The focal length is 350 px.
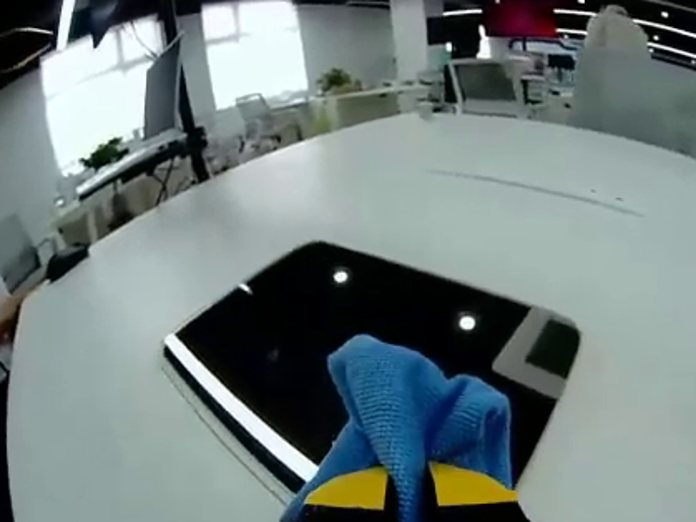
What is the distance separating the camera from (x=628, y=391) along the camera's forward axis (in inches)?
4.84

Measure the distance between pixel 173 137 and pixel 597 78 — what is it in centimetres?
109.0

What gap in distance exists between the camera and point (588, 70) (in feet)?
2.362

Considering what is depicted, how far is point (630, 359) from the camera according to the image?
13.9 centimetres

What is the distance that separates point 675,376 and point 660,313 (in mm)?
58

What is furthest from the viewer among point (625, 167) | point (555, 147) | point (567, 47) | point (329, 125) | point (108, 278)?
point (567, 47)

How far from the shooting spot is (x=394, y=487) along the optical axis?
3.41 inches

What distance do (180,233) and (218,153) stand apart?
178.79 inches

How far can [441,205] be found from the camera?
34.8 cm

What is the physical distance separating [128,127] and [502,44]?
4.969m

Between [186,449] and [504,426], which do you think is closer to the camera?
[504,426]

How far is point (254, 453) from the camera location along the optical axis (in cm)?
13.8

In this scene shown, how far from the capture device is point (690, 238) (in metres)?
0.229

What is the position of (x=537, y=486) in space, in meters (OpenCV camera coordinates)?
(0.072, 0.086, 0.100)

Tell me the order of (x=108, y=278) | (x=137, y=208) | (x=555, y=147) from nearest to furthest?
1. (x=108, y=278)
2. (x=555, y=147)
3. (x=137, y=208)

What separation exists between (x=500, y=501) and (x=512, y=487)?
4.6cm

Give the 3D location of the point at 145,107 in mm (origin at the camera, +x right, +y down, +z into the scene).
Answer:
(-602, -468, 837)

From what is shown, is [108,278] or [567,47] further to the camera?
[567,47]

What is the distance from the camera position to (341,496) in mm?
78

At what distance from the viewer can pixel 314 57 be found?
5.096 m

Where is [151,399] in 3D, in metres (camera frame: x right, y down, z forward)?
(-0.126, 0.080, 0.183)

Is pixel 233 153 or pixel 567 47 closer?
pixel 233 153

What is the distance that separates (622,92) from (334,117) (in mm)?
3347
